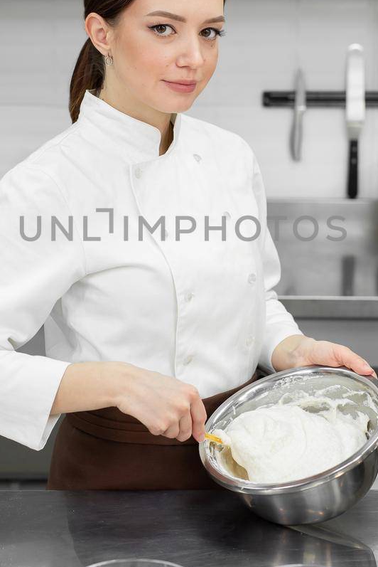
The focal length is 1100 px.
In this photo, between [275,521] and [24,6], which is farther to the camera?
[24,6]

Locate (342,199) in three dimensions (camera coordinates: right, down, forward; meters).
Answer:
(0.44, -0.24, 3.12)

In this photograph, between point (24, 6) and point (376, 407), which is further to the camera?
point (24, 6)

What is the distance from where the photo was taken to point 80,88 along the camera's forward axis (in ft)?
5.62

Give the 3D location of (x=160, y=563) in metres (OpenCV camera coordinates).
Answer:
(-0.03, 0.30, 1.22)

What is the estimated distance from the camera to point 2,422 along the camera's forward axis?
1.46 meters

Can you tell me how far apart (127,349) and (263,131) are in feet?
5.29

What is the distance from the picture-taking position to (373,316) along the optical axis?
2466 millimetres

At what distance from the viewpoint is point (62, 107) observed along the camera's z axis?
10.2 ft

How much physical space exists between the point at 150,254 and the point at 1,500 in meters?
0.40

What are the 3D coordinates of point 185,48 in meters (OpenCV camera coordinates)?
(-0.01, -0.32, 1.49)

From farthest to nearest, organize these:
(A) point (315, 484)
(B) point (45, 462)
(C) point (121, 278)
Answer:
(B) point (45, 462), (C) point (121, 278), (A) point (315, 484)

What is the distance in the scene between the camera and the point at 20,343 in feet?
5.05

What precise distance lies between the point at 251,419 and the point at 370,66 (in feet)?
5.94

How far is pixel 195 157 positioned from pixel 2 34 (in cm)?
153

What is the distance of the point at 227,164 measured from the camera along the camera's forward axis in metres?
1.77

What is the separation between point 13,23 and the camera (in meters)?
3.06

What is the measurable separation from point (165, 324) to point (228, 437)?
233mm

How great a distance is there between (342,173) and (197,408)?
1878mm

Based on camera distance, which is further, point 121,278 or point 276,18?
point 276,18

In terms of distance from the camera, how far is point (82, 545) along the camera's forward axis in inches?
54.2

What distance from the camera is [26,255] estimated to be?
5.00ft

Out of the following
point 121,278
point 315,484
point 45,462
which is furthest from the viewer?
point 45,462
